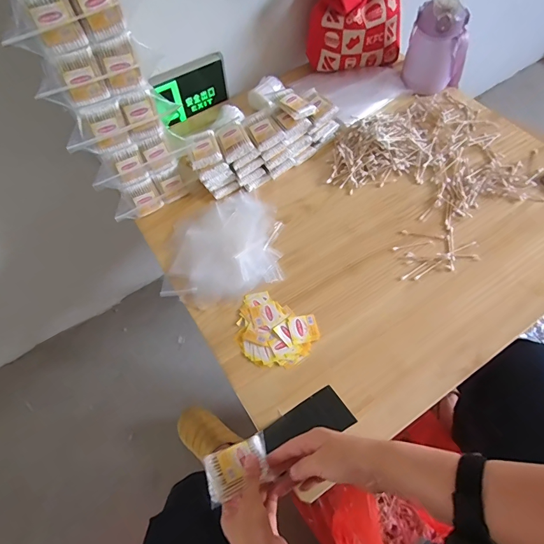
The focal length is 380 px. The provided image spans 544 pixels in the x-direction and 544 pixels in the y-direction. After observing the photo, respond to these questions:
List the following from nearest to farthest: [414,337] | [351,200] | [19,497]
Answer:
[414,337]
[351,200]
[19,497]

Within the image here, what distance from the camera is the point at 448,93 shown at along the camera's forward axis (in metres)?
0.87

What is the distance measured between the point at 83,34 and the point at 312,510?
97.7 cm

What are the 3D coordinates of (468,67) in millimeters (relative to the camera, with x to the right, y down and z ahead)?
(1234, -1286, 2370)

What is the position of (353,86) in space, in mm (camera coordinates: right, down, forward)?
(193, -442, 899)

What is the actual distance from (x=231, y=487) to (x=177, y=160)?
0.55 metres

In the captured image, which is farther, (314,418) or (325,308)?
(325,308)

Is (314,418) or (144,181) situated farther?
(144,181)

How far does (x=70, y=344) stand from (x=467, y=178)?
3.769 feet

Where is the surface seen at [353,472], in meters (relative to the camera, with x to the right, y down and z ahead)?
(0.087, 0.213, 0.399)

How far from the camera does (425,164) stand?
29.52 inches

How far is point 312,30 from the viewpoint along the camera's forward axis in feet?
2.85

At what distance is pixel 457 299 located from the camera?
1.994 feet

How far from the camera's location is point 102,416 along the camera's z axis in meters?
1.04

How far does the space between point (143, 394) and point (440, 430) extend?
786 mm

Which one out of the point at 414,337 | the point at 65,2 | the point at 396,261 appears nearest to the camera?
the point at 65,2

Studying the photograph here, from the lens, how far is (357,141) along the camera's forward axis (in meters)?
0.78

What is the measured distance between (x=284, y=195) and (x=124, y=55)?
1.176 feet

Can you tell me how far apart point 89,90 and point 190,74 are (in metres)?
0.37

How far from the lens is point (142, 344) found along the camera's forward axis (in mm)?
1154

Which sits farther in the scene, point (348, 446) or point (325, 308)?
point (325, 308)

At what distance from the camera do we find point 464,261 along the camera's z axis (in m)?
0.64

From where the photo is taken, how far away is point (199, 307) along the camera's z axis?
2.085 feet
